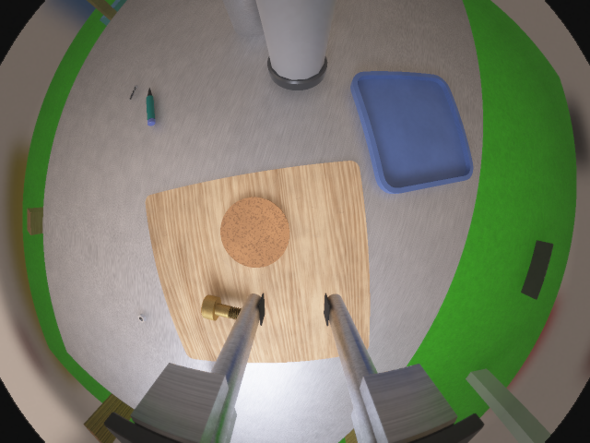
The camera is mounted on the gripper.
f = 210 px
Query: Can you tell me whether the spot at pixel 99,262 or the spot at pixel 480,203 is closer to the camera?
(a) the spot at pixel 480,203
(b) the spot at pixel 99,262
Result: b
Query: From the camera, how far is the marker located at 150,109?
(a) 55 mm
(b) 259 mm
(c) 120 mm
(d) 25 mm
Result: b
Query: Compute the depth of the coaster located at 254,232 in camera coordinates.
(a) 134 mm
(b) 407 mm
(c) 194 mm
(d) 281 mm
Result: d
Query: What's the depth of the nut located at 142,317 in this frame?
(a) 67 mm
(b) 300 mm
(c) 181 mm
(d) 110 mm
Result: b
